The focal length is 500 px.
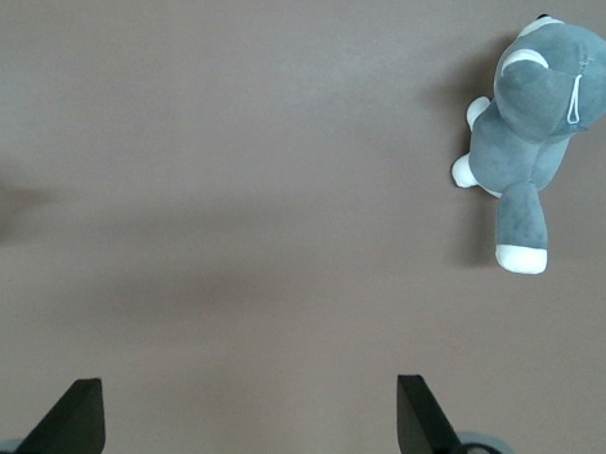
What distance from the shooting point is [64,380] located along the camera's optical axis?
0.669 meters

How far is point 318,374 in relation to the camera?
68.0 cm

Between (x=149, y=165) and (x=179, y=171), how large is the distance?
1.49 inches

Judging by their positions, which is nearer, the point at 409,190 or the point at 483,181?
the point at 483,181

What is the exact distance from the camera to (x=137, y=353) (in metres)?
0.665

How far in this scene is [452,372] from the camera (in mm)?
685

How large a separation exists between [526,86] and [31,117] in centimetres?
56.5

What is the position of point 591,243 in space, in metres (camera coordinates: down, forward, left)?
(0.021, 0.654, -0.372)

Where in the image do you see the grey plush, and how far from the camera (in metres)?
(544, 122), 0.495 metres

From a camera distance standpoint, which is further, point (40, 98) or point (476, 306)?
point (476, 306)

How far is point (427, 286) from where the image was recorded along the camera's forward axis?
2.163ft

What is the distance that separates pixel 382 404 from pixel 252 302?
22.7 centimetres

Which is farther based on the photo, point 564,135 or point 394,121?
point 394,121

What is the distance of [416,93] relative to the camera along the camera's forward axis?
609mm

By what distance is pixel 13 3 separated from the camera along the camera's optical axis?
57.1cm

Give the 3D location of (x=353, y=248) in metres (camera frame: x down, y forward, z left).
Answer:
(0.028, 0.646, -0.064)

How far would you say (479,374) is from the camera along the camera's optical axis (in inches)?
27.06

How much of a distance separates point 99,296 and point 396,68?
47.8 centimetres
